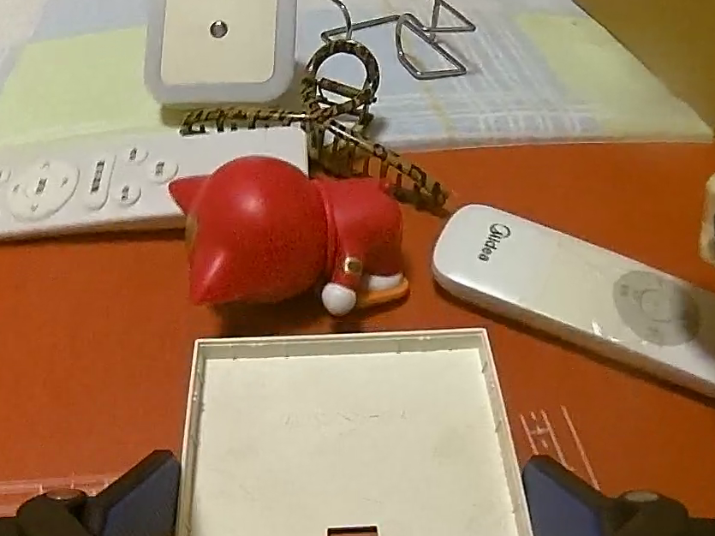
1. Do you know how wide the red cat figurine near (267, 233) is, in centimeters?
Close to 4.0 cm.
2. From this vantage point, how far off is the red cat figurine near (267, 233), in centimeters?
Around 17.7 cm.
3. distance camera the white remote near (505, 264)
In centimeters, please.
Somewhere near 20.3 cm.
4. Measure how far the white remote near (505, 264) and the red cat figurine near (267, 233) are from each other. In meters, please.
approx 0.078 m
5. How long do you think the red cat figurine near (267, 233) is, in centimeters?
Looks like 6.6 cm.
